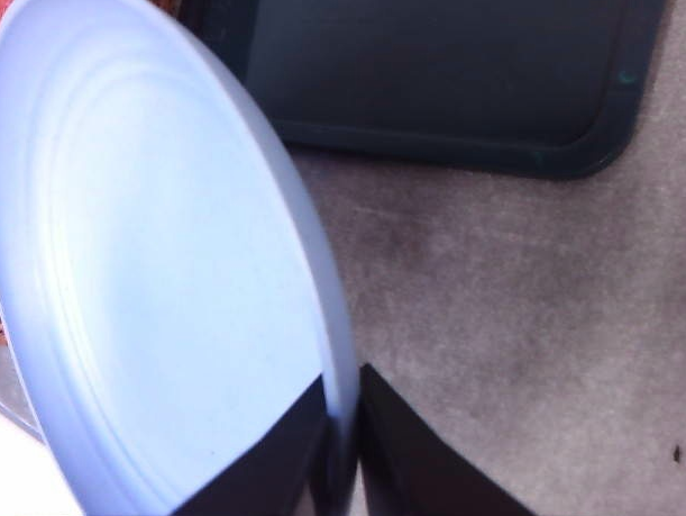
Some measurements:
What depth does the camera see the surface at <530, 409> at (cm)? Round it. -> It's about 20 centimetres away.
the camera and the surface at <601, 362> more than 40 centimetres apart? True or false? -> False
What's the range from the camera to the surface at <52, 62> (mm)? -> Depth: 157 millimetres.
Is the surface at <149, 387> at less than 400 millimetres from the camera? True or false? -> True
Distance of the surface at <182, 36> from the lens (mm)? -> The camera is 94 millimetres from the surface at <182, 36>.
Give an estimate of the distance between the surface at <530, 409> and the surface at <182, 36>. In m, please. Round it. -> About 0.18 metres.
